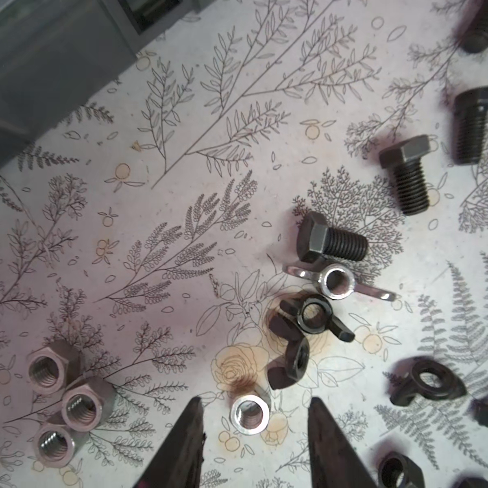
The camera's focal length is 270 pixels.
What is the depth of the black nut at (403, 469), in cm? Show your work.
Actual span ≈ 2.3 cm
Opposite edges: (378, 469), (421, 469)
Apparent span = 421 − 378 = 43 px
Distance from the camera = focal length × actual span ÷ apparent span = 270 × 2.3 ÷ 43 = 14.4 cm
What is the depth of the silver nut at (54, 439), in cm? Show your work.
Actual span ≈ 2.4 cm
Opposite edges: (40, 427), (73, 455)
Apparent span = √((73 − 40)² + (455 − 427)²) = 43 px
Distance from the camera = focal length × actual span ÷ apparent span = 270 × 2.4 ÷ 43 = 15.1 cm
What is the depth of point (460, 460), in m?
0.156
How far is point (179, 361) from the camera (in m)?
0.159
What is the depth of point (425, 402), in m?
0.155
